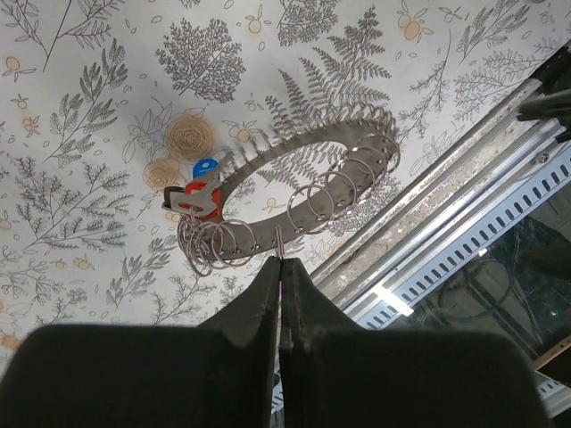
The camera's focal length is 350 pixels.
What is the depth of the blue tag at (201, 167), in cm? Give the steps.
Real size ≈ 2.1 cm
Edges: (193, 172), (214, 160)
Size in pixels = √((214 - 193)² + (172 - 160)²) = 24 px
Distance from the camera = focal length · real size / size in pixels = 350 · 2.1 / 24 = 30.6 cm
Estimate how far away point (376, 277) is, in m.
0.385
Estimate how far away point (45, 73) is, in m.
0.243
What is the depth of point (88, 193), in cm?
29.0
